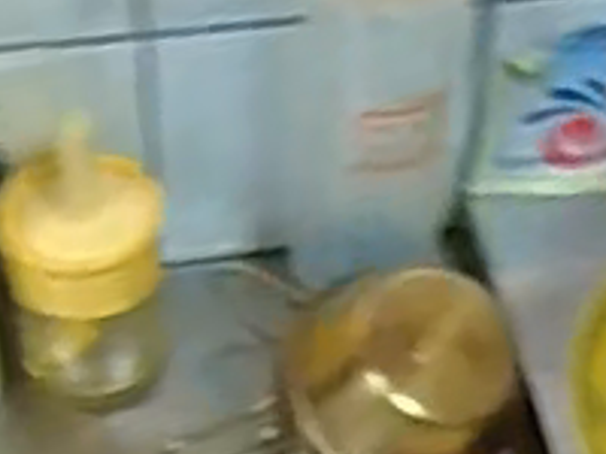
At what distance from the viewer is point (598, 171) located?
2.746 feet

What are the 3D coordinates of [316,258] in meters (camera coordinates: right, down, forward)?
(0.006, 0.015, 0.806)

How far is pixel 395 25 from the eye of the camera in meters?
0.696

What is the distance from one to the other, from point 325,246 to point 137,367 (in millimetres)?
103

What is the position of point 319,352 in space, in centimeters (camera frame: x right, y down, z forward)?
(0.7, 5.1, 70.6)

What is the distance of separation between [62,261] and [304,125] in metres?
0.121

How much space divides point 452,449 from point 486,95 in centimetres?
18.0

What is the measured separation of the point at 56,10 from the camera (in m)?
0.719

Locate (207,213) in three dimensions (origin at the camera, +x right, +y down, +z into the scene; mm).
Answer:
(-46, -7, 832)

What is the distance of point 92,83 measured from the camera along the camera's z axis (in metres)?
0.762

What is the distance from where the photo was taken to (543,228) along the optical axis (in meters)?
0.937

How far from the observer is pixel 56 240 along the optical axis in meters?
0.730

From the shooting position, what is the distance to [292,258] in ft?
2.676

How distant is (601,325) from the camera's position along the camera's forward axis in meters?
0.681

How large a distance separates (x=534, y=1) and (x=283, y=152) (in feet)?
0.434

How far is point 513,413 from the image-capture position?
738 millimetres
